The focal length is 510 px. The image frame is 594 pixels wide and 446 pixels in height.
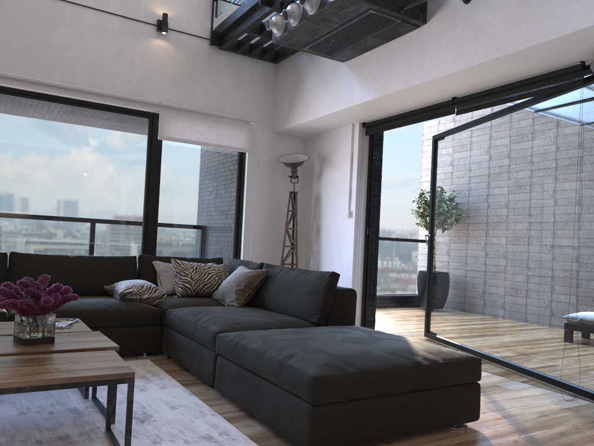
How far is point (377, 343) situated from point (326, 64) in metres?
3.04

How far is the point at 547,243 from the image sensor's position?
3.64 meters

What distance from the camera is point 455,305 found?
15.5 ft

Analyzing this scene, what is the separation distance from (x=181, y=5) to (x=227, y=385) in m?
3.89

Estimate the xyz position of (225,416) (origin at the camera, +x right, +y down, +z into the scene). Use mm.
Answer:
(-349, 903, 2503)

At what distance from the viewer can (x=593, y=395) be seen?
3159 millimetres

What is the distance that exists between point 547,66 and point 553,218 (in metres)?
1.03

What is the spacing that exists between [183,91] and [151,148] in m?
0.65

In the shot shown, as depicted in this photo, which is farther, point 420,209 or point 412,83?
point 420,209

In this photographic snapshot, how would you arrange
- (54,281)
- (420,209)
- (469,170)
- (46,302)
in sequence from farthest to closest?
(420,209) → (469,170) → (54,281) → (46,302)

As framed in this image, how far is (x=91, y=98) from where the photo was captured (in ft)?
15.1

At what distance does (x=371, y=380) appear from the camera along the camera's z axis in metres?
2.16

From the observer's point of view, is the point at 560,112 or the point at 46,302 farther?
the point at 560,112

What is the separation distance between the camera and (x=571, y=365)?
336 centimetres

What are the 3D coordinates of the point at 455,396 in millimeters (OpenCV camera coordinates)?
(745, 782, 2424)

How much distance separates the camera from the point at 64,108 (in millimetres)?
4566

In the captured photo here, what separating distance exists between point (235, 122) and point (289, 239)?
1.34m

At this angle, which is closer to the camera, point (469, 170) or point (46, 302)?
point (46, 302)

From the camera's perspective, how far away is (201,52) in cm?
514

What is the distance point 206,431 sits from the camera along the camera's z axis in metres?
2.28

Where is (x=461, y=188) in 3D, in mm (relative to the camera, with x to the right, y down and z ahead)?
(1514, -391, 4736)

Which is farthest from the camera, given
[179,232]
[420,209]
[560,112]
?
[420,209]

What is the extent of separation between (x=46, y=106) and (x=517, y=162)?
3969 mm
